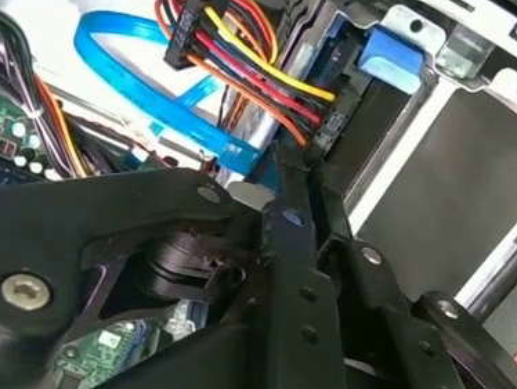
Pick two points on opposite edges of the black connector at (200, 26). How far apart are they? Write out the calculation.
Physical size ≈ 1.1 cm
Edges: (179, 18), (216, 33)
Size in the image = √((216 − 179)² + (33 − 18)²) = 40 px
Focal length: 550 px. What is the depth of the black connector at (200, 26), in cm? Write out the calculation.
Distance = focal length × physical size ÷ size in the image = 550 × 1.1 ÷ 40 = 15.1 cm
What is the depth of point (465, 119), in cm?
25.8
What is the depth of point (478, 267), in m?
0.168
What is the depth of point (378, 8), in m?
0.144
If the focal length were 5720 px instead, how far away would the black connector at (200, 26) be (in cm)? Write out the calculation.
Distance = focal length × physical size ÷ size in the image = 5720 × 1.1 ÷ 40 = 157.3 cm
